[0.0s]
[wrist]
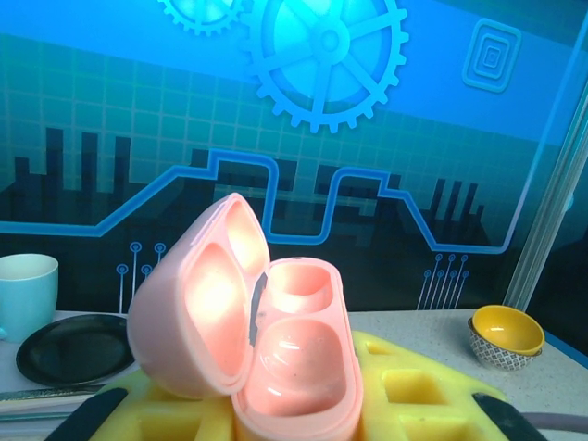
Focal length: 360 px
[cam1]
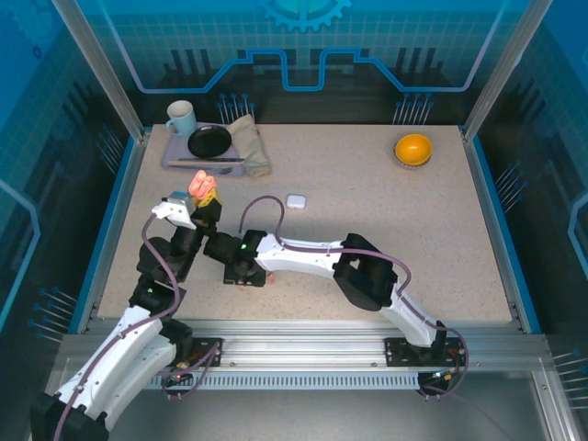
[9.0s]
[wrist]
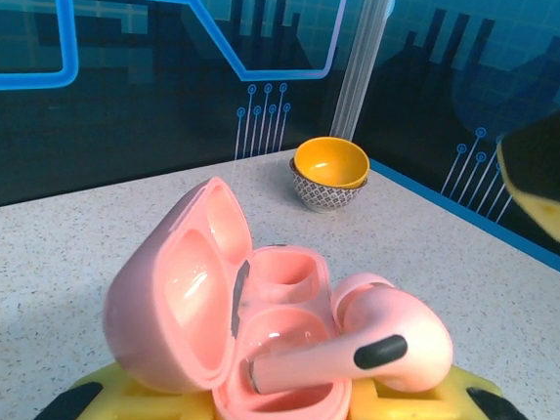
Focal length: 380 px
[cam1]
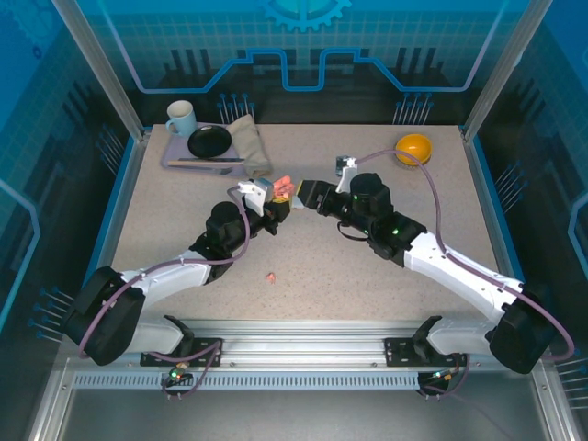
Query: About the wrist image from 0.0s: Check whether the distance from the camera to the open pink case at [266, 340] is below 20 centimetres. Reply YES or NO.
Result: YES.
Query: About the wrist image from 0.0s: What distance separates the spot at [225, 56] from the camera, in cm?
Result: The camera is 53 centimetres from the spot at [225, 56].
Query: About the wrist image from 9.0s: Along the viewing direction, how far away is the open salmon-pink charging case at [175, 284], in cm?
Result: Somewhere near 6 centimetres.
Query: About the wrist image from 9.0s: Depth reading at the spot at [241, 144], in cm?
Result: 69 centimetres or so.
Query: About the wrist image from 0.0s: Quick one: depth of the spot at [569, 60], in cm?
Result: Its depth is about 74 centimetres.
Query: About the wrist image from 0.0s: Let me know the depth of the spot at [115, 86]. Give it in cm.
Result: Depth: 50 centimetres.
